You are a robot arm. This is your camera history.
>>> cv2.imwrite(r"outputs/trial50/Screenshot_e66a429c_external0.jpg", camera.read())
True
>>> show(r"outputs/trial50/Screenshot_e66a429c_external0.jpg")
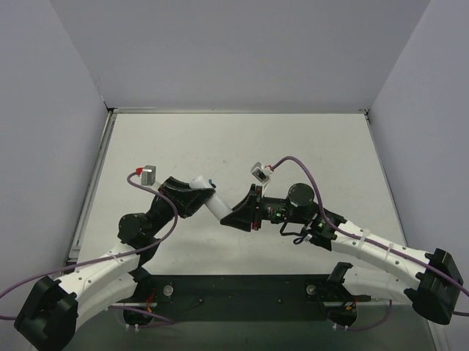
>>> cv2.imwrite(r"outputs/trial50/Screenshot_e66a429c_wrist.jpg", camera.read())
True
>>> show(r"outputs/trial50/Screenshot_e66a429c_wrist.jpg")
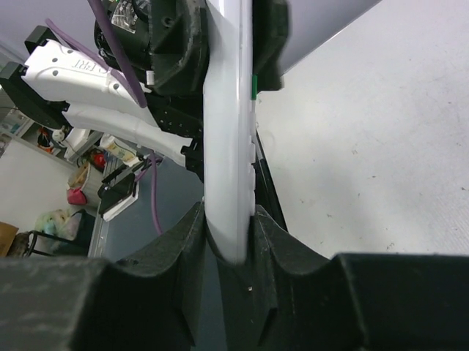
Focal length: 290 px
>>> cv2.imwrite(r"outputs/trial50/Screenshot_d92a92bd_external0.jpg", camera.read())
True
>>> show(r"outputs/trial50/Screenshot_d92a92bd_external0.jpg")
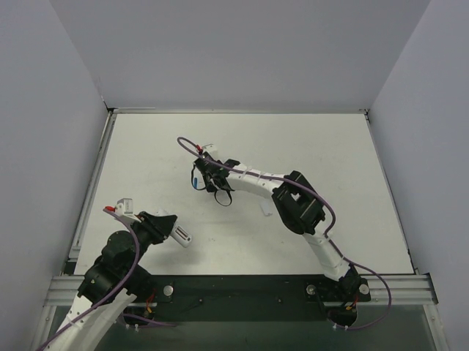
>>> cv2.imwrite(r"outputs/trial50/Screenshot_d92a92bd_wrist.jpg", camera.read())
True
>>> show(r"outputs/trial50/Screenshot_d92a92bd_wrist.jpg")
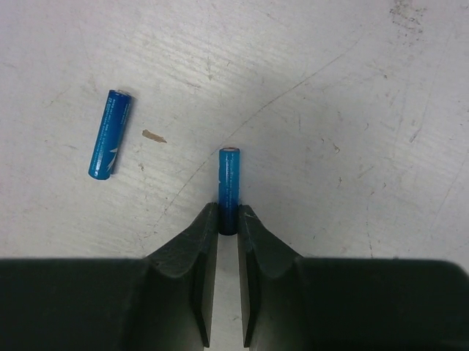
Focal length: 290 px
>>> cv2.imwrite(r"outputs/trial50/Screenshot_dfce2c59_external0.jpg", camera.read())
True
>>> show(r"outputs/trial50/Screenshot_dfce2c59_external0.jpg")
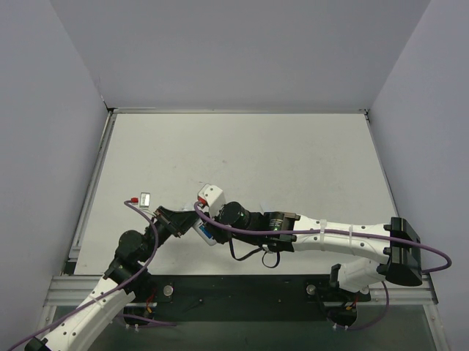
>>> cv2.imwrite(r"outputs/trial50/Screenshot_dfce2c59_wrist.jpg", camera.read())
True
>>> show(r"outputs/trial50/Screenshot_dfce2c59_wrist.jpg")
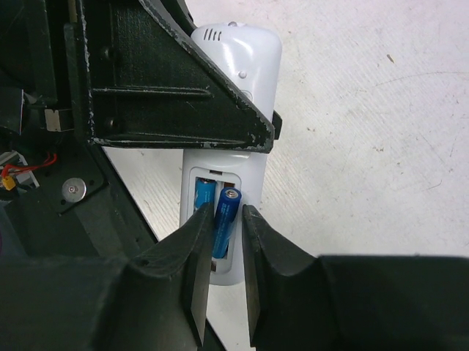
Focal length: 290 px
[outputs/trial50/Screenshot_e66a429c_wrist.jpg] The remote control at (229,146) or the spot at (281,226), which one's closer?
That's the remote control at (229,146).
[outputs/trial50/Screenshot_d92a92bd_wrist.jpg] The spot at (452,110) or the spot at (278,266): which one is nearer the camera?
The spot at (278,266), it seems.
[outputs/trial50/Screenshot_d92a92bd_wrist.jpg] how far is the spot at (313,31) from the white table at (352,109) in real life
It comes to 4.1 centimetres.
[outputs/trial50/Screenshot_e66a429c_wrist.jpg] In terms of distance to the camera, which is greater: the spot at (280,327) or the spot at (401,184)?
That would be the spot at (401,184).
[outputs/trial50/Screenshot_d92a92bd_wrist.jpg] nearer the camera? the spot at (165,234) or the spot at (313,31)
the spot at (313,31)
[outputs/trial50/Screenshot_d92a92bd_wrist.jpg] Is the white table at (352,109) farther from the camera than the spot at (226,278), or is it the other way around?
I'd go with the spot at (226,278).
